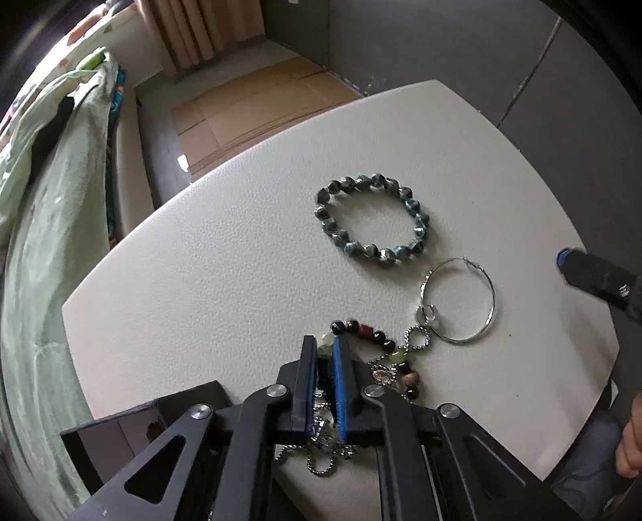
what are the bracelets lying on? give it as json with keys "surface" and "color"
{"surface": "tabletop", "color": "off-white"}
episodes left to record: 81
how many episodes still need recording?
81 episodes
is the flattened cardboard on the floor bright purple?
no, it's brown
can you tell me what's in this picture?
a black gripper reaches over a pale, curved-edge surface with some beaded and metal jewelry on it, with green fabric off to the left and flattened cardboard on the floor behind.
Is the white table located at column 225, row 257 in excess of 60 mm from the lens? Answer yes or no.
Yes
